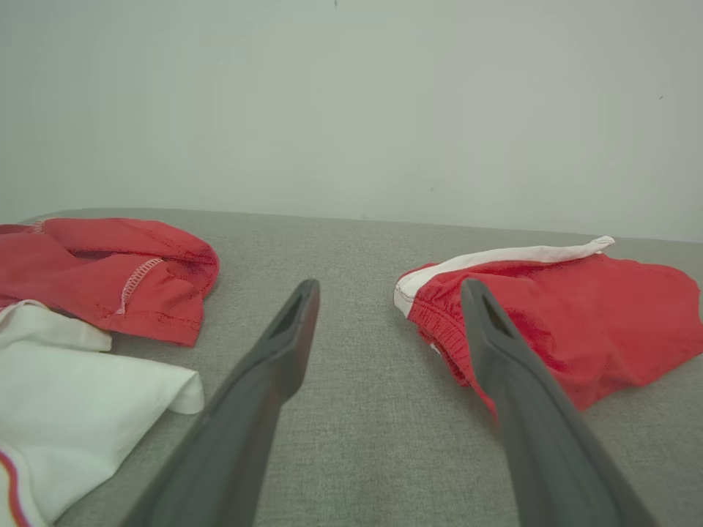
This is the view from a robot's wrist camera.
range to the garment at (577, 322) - 22.6 cm
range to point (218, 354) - 23.8 cm
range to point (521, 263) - 28.3 cm
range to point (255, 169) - 57.3 cm
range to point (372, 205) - 61.6 cm
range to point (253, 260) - 33.4 cm
